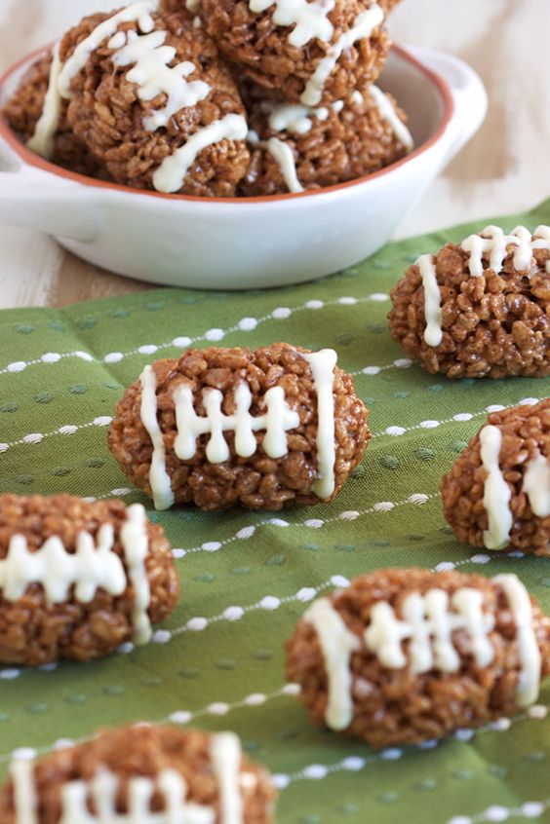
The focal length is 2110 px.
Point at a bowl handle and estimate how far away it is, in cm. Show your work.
Pixel: (459, 93)
Endpoints: (441, 52), (472, 136)
Apparent size = √((472 - 441)² + (136 - 52)²) = 90 px
Real size ≈ 3.3 cm
Distance = focal length × real size / apparent size = 2110 × 3.3 / 90 = 77.4 cm
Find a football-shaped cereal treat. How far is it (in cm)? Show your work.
Pixel: (240, 429)
Endpoints: (109, 434), (365, 421)
Apparent size = √((365 - 109)² + (434 - 421)²) = 256 px
Real size ≈ 7.4 cm
Distance = focal length × real size / apparent size = 2110 × 7.4 / 256 = 61.0 cm
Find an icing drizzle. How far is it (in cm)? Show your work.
Pixel: (325, 417)
Endpoints: (323, 349), (327, 497)
Apparent size = √((327 - 323)² + (497 - 349)²) = 148 px
Real size ≈ 4.3 cm
Distance = focal length × real size / apparent size = 2110 × 4.3 / 148 = 61.3 cm
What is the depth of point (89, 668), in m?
0.566
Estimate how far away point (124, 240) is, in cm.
72.9
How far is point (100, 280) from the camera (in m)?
0.758
